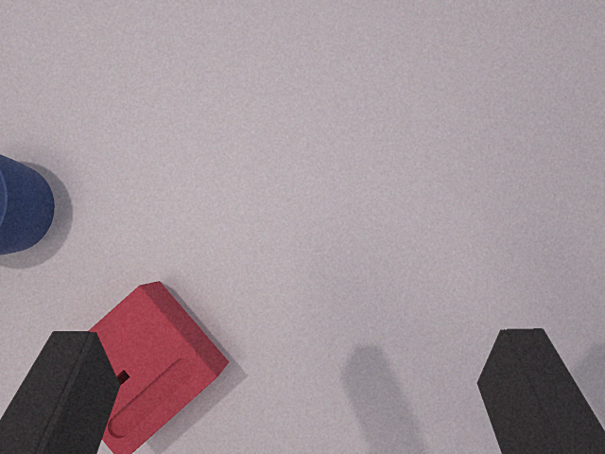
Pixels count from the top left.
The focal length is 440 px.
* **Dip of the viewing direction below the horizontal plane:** 87°
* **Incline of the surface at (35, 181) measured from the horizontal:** 84°
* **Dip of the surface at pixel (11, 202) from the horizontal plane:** 89°
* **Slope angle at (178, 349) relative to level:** 0°
